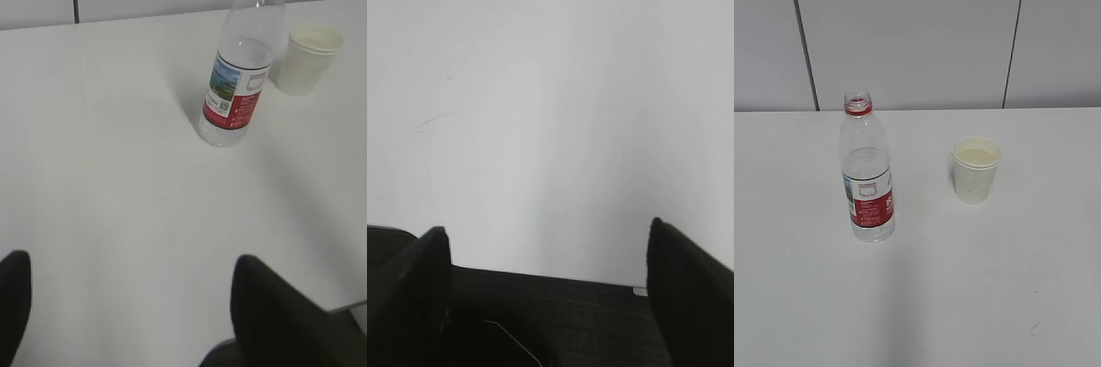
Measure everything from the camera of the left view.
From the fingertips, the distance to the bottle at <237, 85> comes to 13.2 inches.
